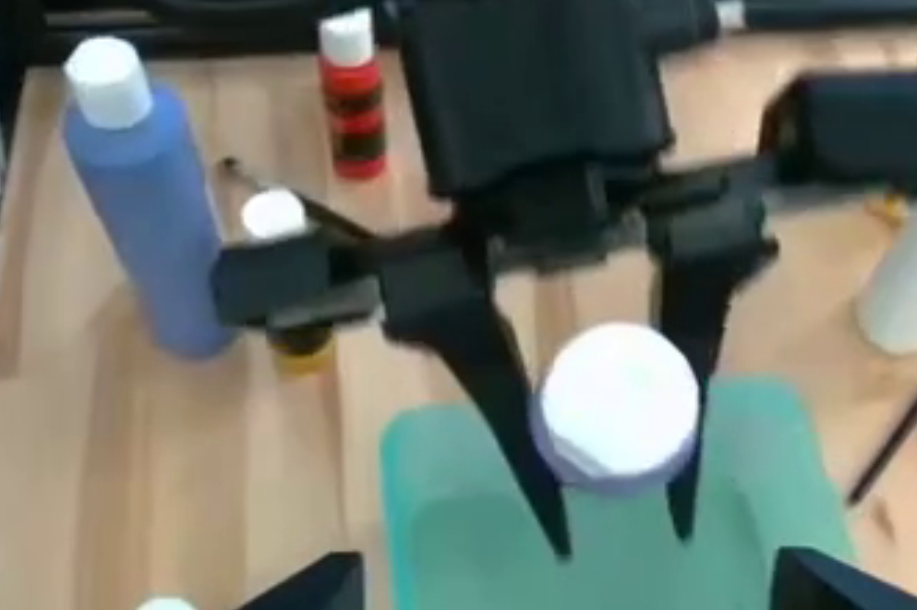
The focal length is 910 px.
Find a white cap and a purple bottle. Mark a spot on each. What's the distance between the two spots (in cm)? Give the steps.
White cap: pixel (112, 92), depth ≈ 34.1 cm
Purple bottle: pixel (131, 142), depth ≈ 35.2 cm
Gap in the image plane ≈ 1.6 cm
Depth gap = 35.2 - 34.1 = 1.1 cm
Straight-line distance = sqrt(gap in the image plane^2 + depth gap^2) = sqrt(1.6^2 + 1.1^2) = 1.9 cm
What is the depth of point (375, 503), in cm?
43.3
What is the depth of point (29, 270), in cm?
49.1
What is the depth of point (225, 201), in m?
0.524
